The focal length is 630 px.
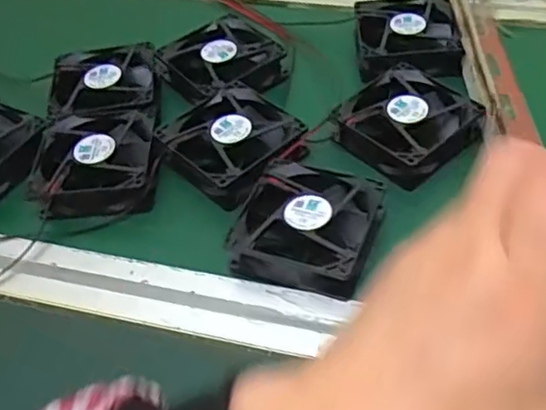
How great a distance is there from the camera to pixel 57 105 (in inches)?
18.90

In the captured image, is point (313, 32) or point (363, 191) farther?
point (313, 32)

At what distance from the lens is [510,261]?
0.184m

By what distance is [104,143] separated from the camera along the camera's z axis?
17.58 inches

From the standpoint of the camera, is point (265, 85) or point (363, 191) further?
point (265, 85)

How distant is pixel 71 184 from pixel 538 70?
0.396 meters

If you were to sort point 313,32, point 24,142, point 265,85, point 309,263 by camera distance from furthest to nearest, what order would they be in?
1. point 313,32
2. point 265,85
3. point 24,142
4. point 309,263

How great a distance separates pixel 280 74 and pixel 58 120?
173mm

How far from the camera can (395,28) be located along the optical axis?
50.1 centimetres

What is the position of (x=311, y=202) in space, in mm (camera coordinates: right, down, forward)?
(24, -2, 388)

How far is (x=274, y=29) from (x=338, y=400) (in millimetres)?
416

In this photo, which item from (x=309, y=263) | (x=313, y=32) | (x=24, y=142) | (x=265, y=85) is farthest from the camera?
(x=313, y=32)

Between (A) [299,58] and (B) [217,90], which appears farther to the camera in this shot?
(A) [299,58]

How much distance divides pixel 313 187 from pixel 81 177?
16.1cm

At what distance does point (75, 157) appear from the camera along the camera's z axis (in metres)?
0.437

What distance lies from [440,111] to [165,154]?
0.650 feet

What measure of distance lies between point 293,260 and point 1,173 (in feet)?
0.730

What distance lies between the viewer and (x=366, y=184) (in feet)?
1.296

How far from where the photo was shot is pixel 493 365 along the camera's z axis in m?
0.181

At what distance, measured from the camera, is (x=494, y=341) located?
181 mm

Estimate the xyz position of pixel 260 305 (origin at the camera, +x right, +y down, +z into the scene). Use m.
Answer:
(-0.007, 0.059, 0.367)

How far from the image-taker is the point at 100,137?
44.9 cm

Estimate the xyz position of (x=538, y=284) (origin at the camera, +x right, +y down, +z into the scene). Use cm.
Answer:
(7.9, 2.3, 18.1)
